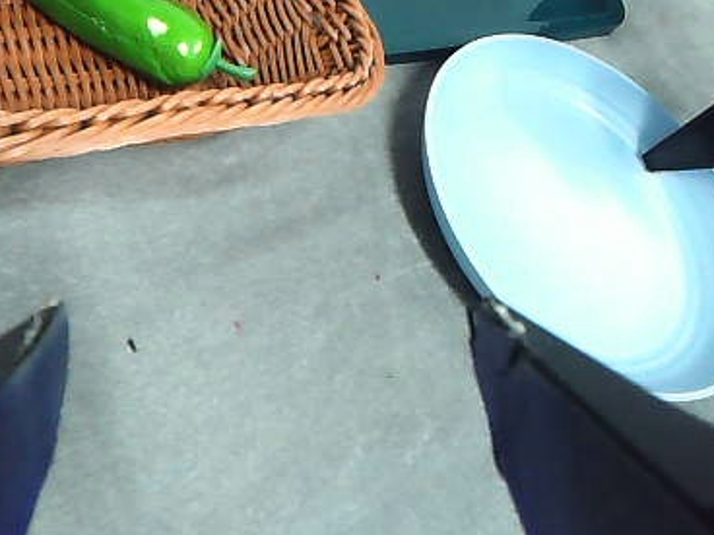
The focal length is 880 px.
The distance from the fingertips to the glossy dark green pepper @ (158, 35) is 23.1 cm.
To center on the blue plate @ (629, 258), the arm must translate right.
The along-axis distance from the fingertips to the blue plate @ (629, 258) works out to 29.5 cm.
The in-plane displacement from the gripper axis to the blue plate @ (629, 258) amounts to 17.8 cm to the right and 13.6 cm down.
